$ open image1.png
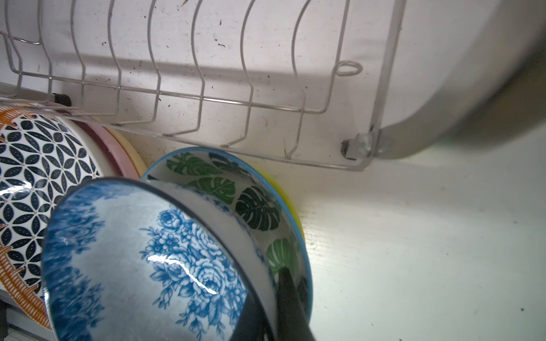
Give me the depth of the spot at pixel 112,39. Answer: About 18.9 cm.
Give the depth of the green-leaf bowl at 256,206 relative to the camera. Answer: Around 13.8 cm.
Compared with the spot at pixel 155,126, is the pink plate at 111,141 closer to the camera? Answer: yes
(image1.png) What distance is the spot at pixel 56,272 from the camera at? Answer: Approximately 9.8 cm.
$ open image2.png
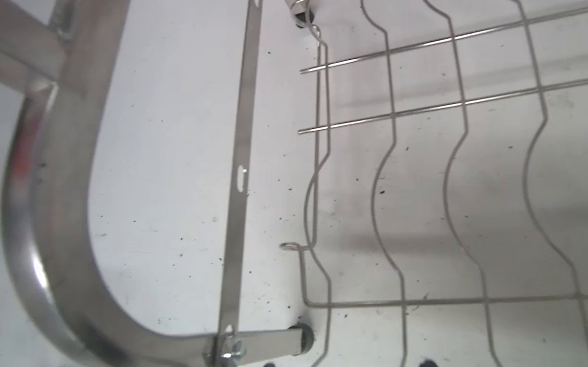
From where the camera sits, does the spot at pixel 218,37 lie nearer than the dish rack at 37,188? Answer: no
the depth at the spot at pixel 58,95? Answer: Roughly 9.0 cm from the viewpoint.
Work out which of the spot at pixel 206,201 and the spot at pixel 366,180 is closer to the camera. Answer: It's the spot at pixel 366,180.
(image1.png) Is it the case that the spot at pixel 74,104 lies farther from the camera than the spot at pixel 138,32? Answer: yes
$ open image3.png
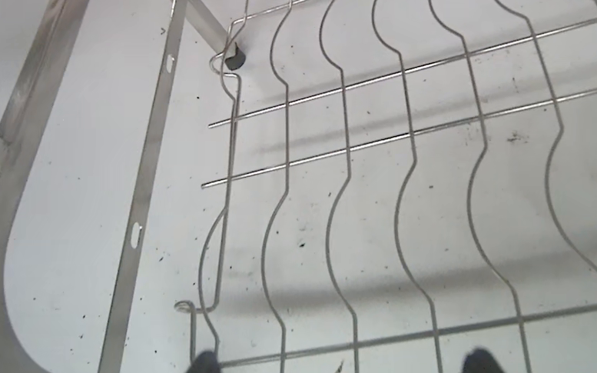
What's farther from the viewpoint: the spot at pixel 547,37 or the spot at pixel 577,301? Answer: The spot at pixel 547,37, it's more distant.
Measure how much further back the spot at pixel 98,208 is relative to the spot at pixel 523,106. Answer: By about 11.3 cm.
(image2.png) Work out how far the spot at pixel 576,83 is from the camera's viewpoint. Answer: Maybe 16.8 cm.
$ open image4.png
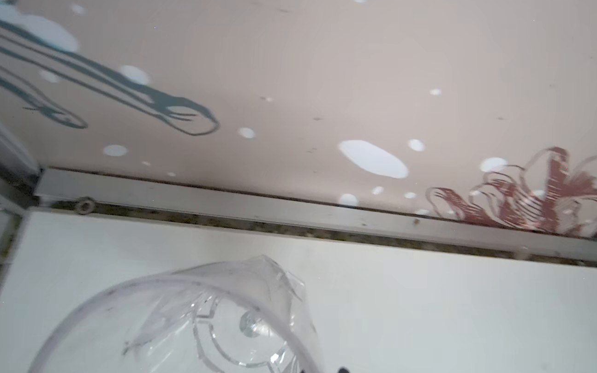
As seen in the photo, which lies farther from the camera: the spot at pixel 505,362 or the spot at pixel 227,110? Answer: The spot at pixel 505,362, it's more distant.
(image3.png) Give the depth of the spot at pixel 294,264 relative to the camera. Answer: Looks like 30.8 cm.
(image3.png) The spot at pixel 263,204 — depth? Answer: The camera is 33.2 cm from the spot at pixel 263,204.
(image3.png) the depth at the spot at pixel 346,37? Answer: Roughly 35.7 cm.
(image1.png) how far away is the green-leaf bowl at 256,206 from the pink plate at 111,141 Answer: Around 13.2 cm.
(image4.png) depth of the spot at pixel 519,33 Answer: Roughly 14.1 cm.
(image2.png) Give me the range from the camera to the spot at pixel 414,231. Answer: Around 18.5 cm.
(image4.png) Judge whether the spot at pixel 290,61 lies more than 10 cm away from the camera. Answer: yes
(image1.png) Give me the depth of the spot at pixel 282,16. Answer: Roughly 15.4 cm.
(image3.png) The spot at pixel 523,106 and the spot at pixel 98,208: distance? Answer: Best guess: 29.6 cm.
